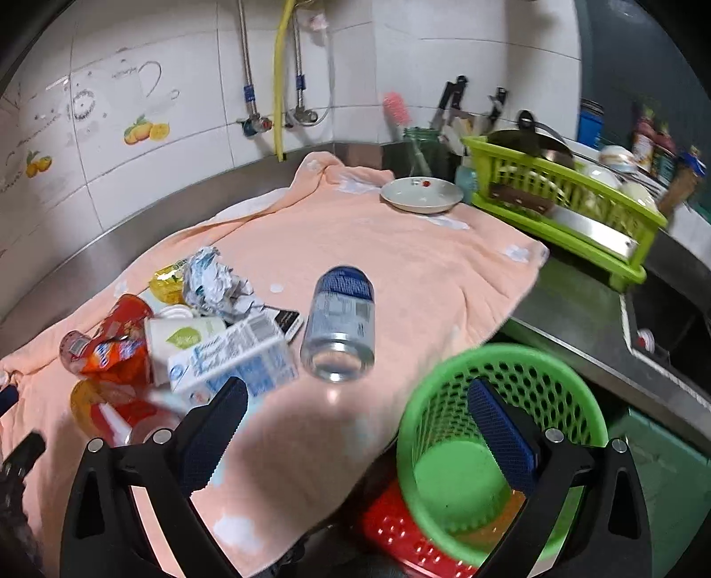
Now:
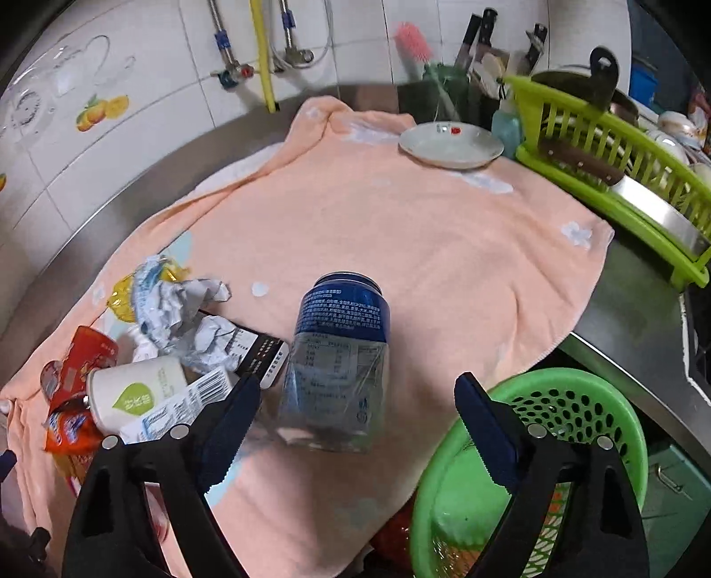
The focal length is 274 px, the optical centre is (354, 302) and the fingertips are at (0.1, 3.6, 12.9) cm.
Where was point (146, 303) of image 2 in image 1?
[203, 275]
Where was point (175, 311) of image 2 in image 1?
[227, 281]
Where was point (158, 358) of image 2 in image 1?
[203, 318]
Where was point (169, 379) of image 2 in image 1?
[215, 328]
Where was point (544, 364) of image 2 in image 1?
[493, 343]
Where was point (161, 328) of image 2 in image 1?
[215, 291]
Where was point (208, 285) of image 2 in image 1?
[239, 279]
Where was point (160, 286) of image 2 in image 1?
[216, 264]
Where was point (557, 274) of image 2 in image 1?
[497, 278]
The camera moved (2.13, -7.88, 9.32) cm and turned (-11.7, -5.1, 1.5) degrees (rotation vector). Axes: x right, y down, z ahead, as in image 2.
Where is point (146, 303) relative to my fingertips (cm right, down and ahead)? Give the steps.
Same point in image 1: (203, 275)
Lens distortion: too large to triangulate
Depth ≈ 16.7 cm
Right of the camera ≈ -16.0 cm
Down from the camera ≈ 0.1 cm
From the fingertips = (right, down, depth) - fingertips = (-16.0, 0.1, 16.7) - (0.1, 3.6, 12.9) = (-16.1, -3.5, 3.8) cm
Would the fingertips close on that exact spot? no
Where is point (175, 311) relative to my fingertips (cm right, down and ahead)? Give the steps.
Same point in image 1: (227, 281)
Lens distortion: significant, but it mostly cancels in the depth
Without the rotation = (227, 281) rotated by (11.7, 5.1, -1.5) degrees = (250, 228)
Parallax in y = 228 - 311 = -83 px
Pixels from centre = 228 - 302 = -74 px
Depth = (focal length × move down - pixels from centre × move ahead) / parallax = (274 × (-7.88) - (-74) × 9.32) / (-83) = (-2159.12 - (-689.68)) / (-83) = -1469.44 / (-83) = 17.7 cm
Right of the camera ≈ -13.6 cm
Down from the camera ≈ 0.7 cm
From the fingertips = (right, down, depth) - fingertips = (-13.6, 0.7, 17.7) - (0.1, 3.6, 12.9) = (-13.7, -2.9, 4.8) cm
Would the fingertips close on that exact spot? no
